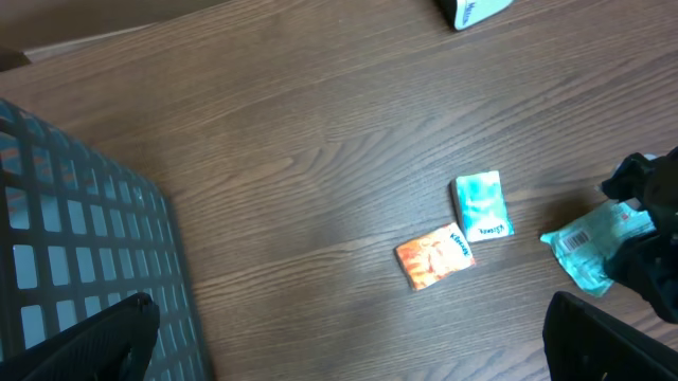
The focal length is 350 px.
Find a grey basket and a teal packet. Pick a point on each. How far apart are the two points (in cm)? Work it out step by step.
Grey basket: pixel (90, 245), depth ≈ 25.4 cm
Teal packet: pixel (485, 223), depth ≈ 37.6 cm
Gap in the image plane ≈ 34.5 cm
Depth gap = 37.6 − 25.4 = 12.2 cm
Total distance = √(gap in the image plane² + depth gap²) = √(34.5² + 12.2²) = 36.6 cm
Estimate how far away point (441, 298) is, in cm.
39.7
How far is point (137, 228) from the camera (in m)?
0.331
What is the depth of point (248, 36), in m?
0.479
